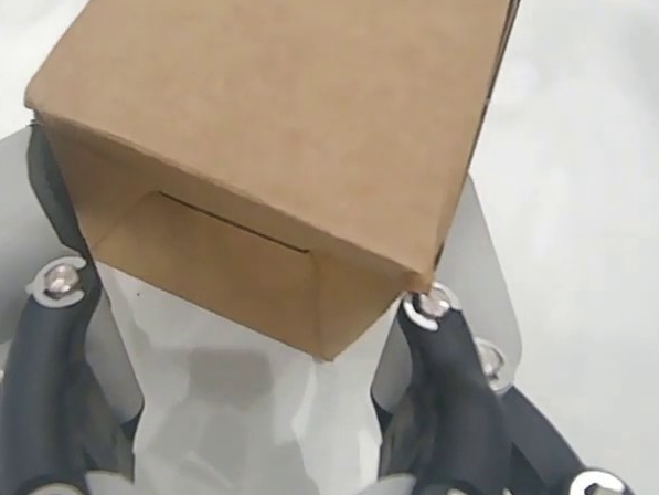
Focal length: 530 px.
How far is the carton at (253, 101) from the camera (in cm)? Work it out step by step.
True size ~ 8.3 cm
Edge pixels: (59, 39), (467, 169)
Size in pixels = sqrt((467 - 59)**2 + (169 - 39)**2) = 428 px
Distance = focal length * true size / size in pixels = 530 * 8.3 / 428 = 10.3 cm
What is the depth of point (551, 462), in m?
0.08
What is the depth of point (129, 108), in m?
0.10
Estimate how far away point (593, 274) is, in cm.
18.7
